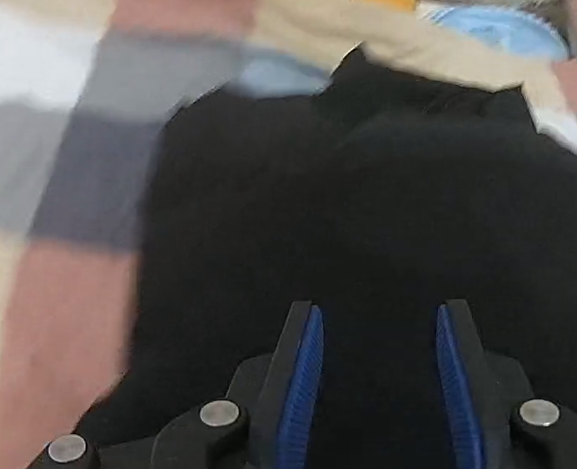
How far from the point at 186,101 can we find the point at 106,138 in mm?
96

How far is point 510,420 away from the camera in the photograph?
7.5 centimetres

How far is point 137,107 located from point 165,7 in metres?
0.160

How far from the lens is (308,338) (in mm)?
104

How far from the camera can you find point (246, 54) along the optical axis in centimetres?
57.0

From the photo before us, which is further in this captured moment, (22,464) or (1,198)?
(1,198)

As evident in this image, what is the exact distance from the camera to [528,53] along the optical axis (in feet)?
2.345

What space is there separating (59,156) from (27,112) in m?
0.080

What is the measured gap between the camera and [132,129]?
0.485 meters

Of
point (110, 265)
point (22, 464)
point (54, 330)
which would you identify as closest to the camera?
point (22, 464)

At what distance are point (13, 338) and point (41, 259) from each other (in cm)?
7.3

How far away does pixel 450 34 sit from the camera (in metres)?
0.641

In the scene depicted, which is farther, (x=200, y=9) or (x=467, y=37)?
(x=467, y=37)

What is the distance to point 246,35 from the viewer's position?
0.577 meters

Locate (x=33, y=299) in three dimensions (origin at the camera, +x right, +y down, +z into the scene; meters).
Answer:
(-0.197, 0.053, 0.357)

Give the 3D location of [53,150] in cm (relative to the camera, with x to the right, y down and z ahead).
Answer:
(-22.9, -7.4, 45.3)

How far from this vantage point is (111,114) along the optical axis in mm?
493
